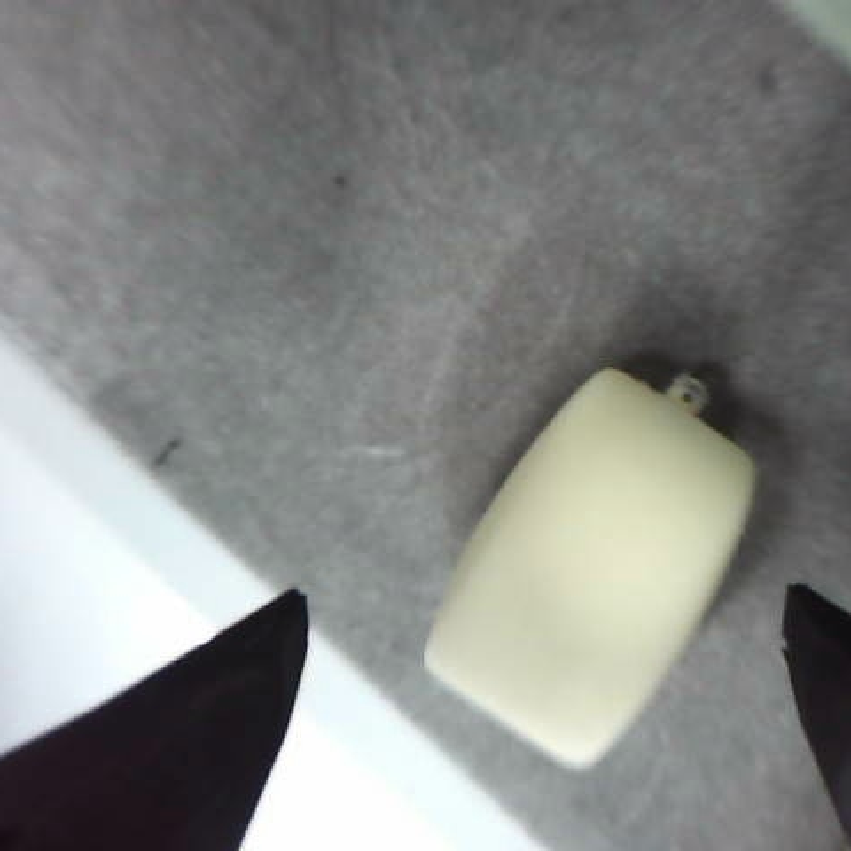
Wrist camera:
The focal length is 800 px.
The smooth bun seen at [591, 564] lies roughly 0.5 inches from the fingertips.
